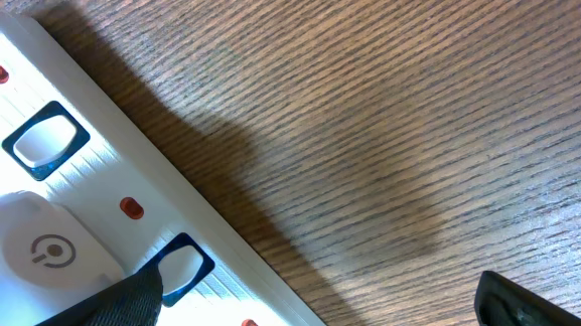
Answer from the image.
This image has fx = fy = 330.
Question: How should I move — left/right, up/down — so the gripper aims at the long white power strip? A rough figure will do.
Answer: 0.06 meters left, then 0.03 meters up.

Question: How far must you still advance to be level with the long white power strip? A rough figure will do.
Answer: 0.02 meters.

